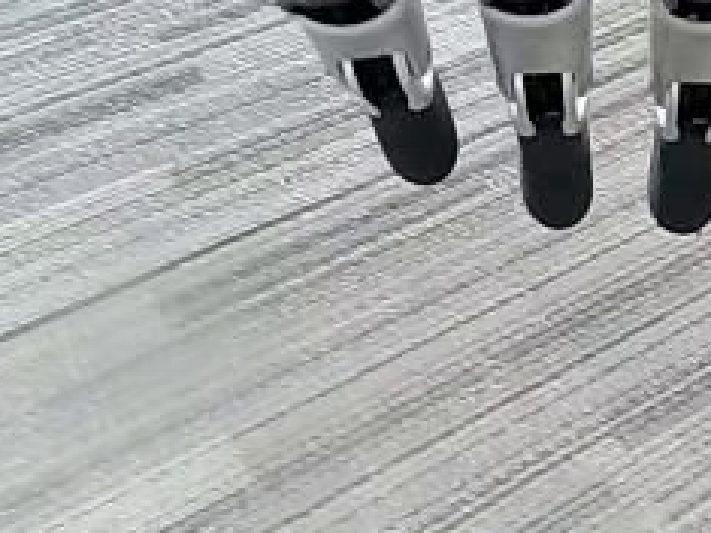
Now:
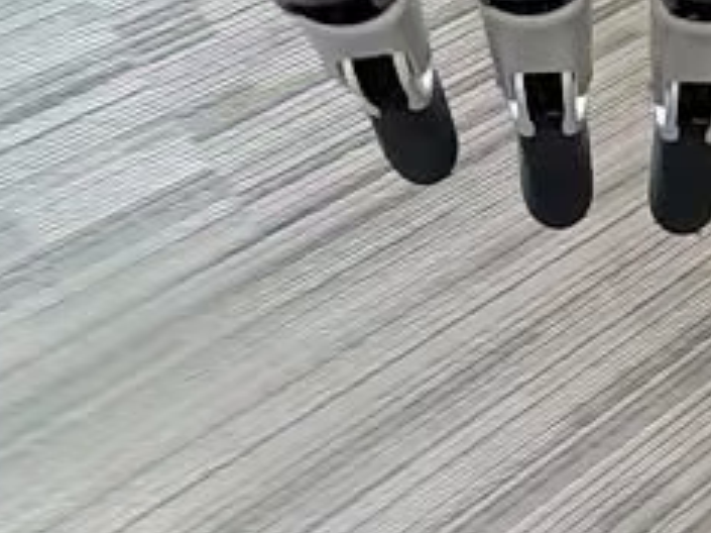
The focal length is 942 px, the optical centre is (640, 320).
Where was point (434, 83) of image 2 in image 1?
on the gripper
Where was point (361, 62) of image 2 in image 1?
on the gripper
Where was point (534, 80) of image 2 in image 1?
on the gripper
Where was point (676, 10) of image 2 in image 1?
on the gripper
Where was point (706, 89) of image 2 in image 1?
on the gripper
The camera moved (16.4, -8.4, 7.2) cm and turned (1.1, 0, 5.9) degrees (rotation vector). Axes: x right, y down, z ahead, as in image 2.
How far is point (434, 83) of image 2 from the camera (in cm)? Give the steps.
Same point in image 1: it moves with the camera, so can't triangulate
Estimated depth: about 15.7 cm
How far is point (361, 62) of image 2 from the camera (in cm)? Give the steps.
Same point in image 1: it moves with the camera, so can't triangulate
Estimated depth: about 13.9 cm
